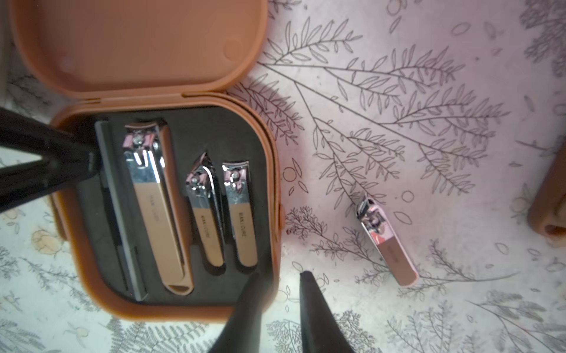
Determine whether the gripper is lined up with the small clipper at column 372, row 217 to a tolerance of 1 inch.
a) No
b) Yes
a
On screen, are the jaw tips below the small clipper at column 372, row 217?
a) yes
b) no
a
